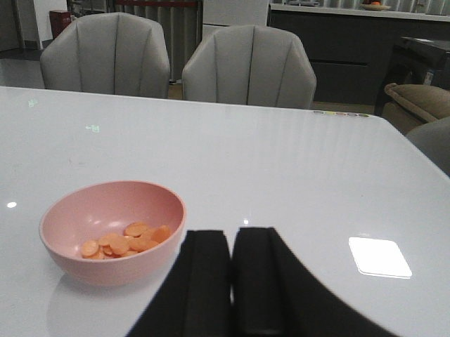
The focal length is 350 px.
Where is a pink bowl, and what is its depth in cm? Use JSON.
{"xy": [99, 210], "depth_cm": 38.0}
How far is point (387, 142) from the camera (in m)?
0.719
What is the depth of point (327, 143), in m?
0.696
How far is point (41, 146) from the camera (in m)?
0.604
